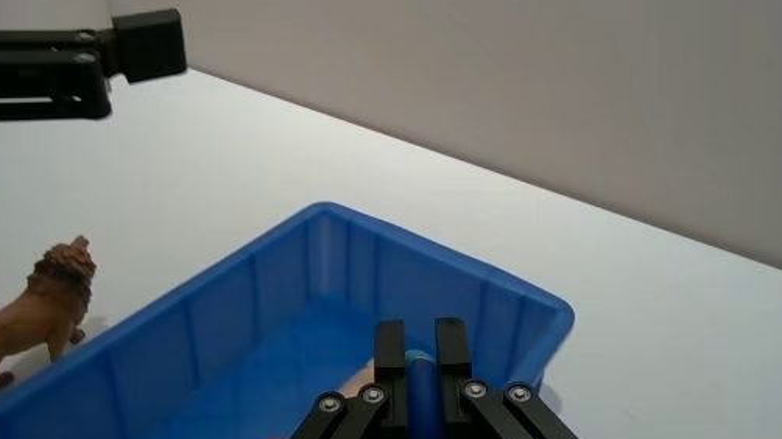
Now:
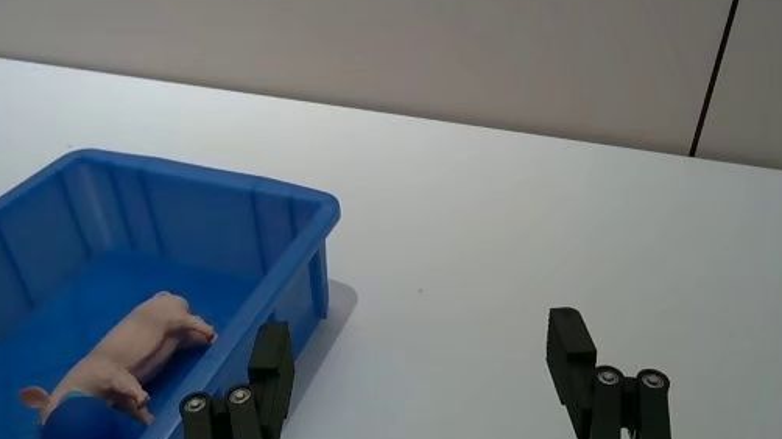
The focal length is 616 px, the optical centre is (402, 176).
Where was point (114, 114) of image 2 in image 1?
[328, 157]
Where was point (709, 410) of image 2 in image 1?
out of view
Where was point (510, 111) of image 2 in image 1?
[724, 230]
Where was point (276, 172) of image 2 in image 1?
[479, 247]
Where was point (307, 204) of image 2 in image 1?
[541, 307]
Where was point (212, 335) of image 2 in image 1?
hidden
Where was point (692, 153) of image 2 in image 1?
out of view
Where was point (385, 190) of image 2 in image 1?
[588, 290]
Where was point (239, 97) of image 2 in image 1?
[442, 160]
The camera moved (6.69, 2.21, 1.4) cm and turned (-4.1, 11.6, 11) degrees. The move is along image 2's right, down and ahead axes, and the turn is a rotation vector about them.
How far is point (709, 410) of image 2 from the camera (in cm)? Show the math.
In image 1: out of view, so can't triangulate
Depth by eye ≈ 30.2 cm
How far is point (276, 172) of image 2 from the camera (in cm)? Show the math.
In image 1: (479, 247)
Lens distortion: small
Corrected for the turn = (479, 247) rotated by (4.1, -11.6, -11) degrees = (362, 199)
Disparity in x = 362 - 276 = 86 px
Pixels from centre = 362 - 402 = -40 px
Depth = (focal length × move right - pixels from centre × move ahead) / disparity = (616 × 6.69 - (-40) × 1.4) / 86 = (4121.04 - (-56)) / 86 = 4177.04 / 86 = 48.6 cm
